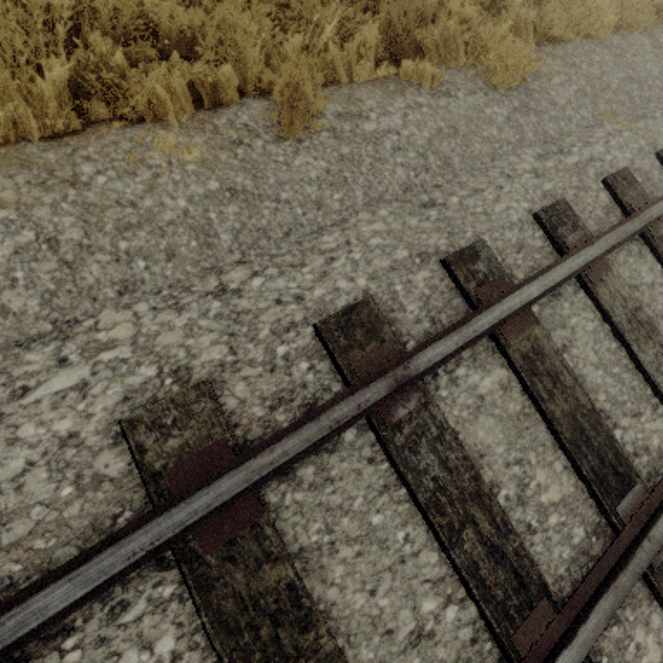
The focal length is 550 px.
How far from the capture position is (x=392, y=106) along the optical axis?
416 centimetres

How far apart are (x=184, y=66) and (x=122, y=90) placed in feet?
1.63

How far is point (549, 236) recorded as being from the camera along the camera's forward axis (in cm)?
400

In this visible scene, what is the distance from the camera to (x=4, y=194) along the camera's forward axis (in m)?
2.97

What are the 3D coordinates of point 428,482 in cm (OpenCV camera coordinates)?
(52, 76, 301)

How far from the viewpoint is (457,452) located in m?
3.12

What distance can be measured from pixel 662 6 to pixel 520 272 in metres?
6.73

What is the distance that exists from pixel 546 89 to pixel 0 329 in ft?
15.8

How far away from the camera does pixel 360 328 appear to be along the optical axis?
316 centimetres

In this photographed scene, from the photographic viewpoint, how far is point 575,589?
311 cm

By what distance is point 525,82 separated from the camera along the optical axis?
4.85 meters

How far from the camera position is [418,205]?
12.4 feet

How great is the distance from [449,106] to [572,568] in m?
3.43

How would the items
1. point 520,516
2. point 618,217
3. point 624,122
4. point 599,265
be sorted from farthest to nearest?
point 624,122 → point 618,217 → point 599,265 → point 520,516

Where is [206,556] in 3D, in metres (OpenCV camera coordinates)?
(-0.50, 0.91, 2.56)

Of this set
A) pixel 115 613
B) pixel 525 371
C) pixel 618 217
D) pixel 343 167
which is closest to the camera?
pixel 115 613

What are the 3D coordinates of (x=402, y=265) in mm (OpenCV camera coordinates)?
(459, -431, 3459)

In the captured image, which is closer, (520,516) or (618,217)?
(520,516)

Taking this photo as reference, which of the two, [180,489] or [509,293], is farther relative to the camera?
[509,293]

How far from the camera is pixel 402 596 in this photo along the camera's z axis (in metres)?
2.84

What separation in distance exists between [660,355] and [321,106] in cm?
305

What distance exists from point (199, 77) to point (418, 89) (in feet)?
5.75

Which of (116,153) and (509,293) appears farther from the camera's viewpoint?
(509,293)
